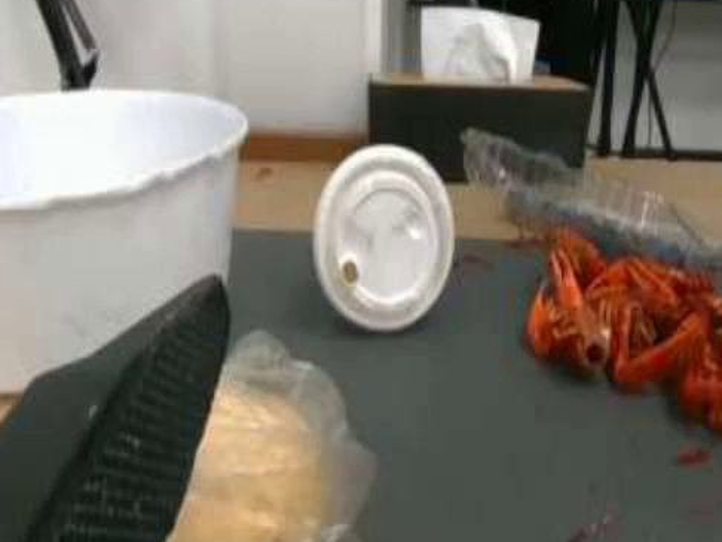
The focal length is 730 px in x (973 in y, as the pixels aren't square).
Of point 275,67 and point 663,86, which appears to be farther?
point 663,86

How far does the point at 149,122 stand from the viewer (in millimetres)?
577

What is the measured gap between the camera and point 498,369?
43.8 cm

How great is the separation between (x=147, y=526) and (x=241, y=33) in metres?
0.730

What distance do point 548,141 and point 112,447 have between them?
694 millimetres

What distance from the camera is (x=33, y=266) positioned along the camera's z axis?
391 mm

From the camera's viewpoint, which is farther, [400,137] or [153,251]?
[400,137]

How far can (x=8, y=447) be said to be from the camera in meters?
0.087

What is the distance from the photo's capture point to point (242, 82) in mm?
805

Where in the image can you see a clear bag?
(248, 493)

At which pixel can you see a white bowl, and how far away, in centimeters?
(34, 224), 38.1 centimeters

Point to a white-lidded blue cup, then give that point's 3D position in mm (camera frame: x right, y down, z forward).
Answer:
[385, 233], at (17, -17, 456)

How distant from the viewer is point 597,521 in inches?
12.74

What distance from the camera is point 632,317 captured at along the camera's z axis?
43.6 cm

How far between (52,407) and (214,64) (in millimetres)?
785

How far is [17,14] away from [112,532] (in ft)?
2.848

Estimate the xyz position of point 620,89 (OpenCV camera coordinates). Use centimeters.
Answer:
(99.6, -52.0, 264.7)

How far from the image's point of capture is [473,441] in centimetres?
37.9

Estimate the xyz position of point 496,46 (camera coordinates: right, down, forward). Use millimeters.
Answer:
(148, -182, 764)

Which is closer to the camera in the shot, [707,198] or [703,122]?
[707,198]
